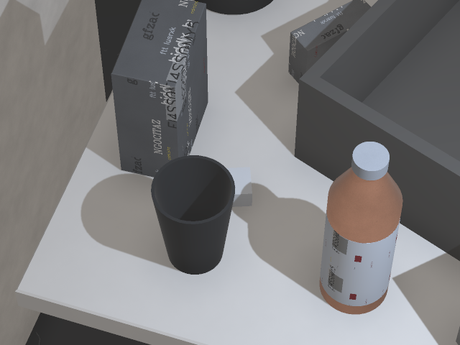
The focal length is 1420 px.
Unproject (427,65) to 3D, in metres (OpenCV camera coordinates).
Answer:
(0.203, -0.111, 1.465)

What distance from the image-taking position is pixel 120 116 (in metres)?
1.318

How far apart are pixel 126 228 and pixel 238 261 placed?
0.367 feet

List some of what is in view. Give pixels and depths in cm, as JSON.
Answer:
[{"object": "cup", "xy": [193, 200], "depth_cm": 131.7}]

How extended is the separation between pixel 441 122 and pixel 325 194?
0.482ft

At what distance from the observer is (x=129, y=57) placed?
50.43 inches

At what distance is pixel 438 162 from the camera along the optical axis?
4.094 feet

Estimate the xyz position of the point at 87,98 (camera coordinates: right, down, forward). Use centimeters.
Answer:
(-19.9, -10.4, 198.5)

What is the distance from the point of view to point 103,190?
1.377 meters

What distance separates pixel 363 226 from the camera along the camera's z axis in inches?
46.52

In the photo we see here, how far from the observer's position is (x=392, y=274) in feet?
4.336

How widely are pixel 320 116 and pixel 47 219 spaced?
28.50 inches

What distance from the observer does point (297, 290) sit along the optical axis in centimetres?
131.2

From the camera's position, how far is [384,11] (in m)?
1.352

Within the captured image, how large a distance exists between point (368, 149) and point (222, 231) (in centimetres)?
18.0

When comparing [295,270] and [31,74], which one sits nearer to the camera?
[295,270]

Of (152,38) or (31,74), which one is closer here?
(152,38)

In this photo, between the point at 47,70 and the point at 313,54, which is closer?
the point at 313,54
